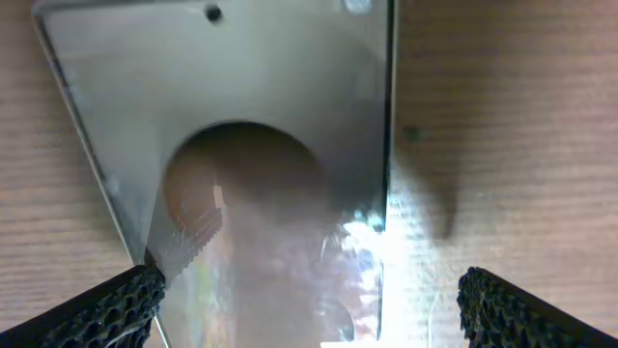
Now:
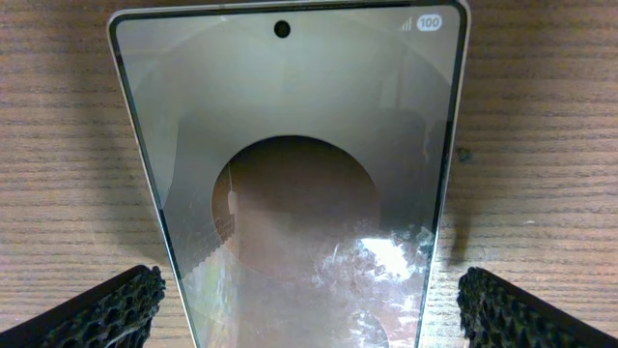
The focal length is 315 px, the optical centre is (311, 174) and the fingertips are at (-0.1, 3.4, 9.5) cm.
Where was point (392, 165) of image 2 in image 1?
[340, 149]
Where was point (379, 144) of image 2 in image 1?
[325, 127]
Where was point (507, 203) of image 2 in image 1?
[464, 178]
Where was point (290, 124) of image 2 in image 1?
[233, 110]
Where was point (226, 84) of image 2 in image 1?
[165, 74]
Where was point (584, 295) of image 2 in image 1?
[537, 263]
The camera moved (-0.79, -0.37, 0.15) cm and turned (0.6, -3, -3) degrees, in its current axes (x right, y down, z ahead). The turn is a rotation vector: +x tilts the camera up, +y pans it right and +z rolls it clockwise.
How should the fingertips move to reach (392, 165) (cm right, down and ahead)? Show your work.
Match in image 1: (340, 149)
Lens distortion: small
With the camera's turn undone = (340, 149) rotated by (-0.6, 3, 3) degrees = (358, 154)
Shift in x = 358 - 392 = -34 px
Pixels from centre = 358 - 311 = 47 px
Depth = (focal length · move right - pixels from centre · move ahead) / shift = (315 · (-0.79) - 47 · 0.15) / (-34) = (-248.85 - 7.05) / (-34) = -255.9 / (-34) = 7.5 cm
Right of the camera = (x - centre x) · depth / focal length = (392 - 311) · 7.5 / 315 = 1.9 cm
Down from the camera = (y - centre y) · depth / focal length = (165 - 174) · 7.5 / 315 = -0.2 cm
From the fingertips = (right, down, depth) - fingertips = (1.9, -0.2, 7.5) - (-0.1, 3.4, 9.5) = (2.0, -3.6, -2.0) cm
Between the fingers? no
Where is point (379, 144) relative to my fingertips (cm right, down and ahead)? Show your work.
Match in image 1: (325, 127)
Lens distortion: small
With the camera's turn undone = (325, 127) rotated by (-0.6, 3, 3) degrees = (344, 131)
Shift in x = 344 - 379 = -35 px
Pixels from centre = 344 - 311 = 33 px
Depth = (focal length · move right - pixels from centre · move ahead) / shift = (315 · (-0.79) - 33 · 0.15) / (-35) = (-248.85 - 4.95) / (-35) = -253.8 / (-35) = 7.3 cm
Right of the camera = (x - centre x) · depth / focal length = (379 - 311) · 7.3 / 315 = 1.6 cm
Down from the camera = (y - centre y) · depth / focal length = (144 - 174) · 7.3 / 315 = -0.7 cm
From the fingertips = (right, down, depth) - fingertips = (1.6, -0.7, 7.3) - (-0.1, 3.4, 9.5) = (1.7, -4.1, -2.2) cm
Between the fingers? no
